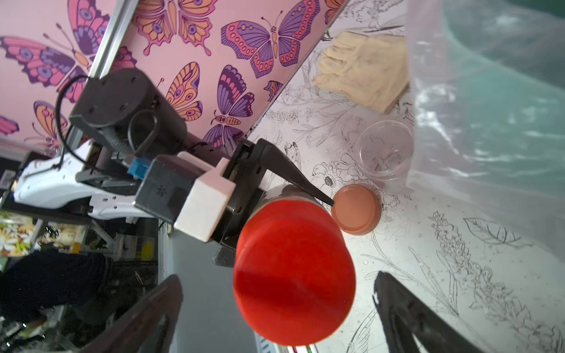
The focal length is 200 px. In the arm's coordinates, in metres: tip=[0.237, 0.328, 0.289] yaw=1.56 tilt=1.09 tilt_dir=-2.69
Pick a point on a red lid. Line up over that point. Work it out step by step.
Red lid: pixel (293, 274)
Going straight down, the gripper lands at: (278, 286)
Error right in the picture ≈ 0.008 m
Error up in the picture ≈ 0.004 m
Picture right, in the arm's axes = (cos(yaw), sin(yaw)) = (cos(1.56), sin(1.56)) = (0.011, 1.000)
Picture up, in the arm's axes = (-sin(yaw), cos(yaw)) = (-1.000, 0.011)
Move = error right × picture right + error up × picture up = 0.008 × (0.011, 1.000) + 0.004 × (-1.000, 0.011) = (-0.004, 0.008) m
Goal = tip + move = (0.237, 0.328) + (-0.004, 0.008) = (0.233, 0.336) m
Length of the move = √((-0.004)² + 0.008²) = 0.009 m
Lined up before moving (within 0.02 m)? 0.009 < 0.02, so yes
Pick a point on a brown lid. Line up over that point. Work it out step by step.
Brown lid: pixel (355, 210)
Going straight down, the gripper lands at: (278, 286)
Error right in the picture ≈ -0.047 m, ignoring height (the point only appears right of the landing spot because of the viewpoint)
Error up in the picture ≈ 0.101 m
Picture right, in the arm's axes = (cos(yaw), sin(yaw)) = (cos(1.56), sin(1.56)) = (0.011, 1.000)
Picture up, in the arm's axes = (-sin(yaw), cos(yaw)) = (-1.000, 0.011)
Move = error right × picture right + error up × picture up = -0.047 × (0.011, 1.000) + 0.101 × (-1.000, 0.011) = (-0.102, -0.046) m
Goal = tip + move = (0.237, 0.328) + (-0.102, -0.046) = (0.135, 0.282) m
Length of the move = √((-0.102)² + (-0.046)²) = 0.112 m
Lined up before moving (within 0.02 m)? 0.112 ≥ 0.02, so no
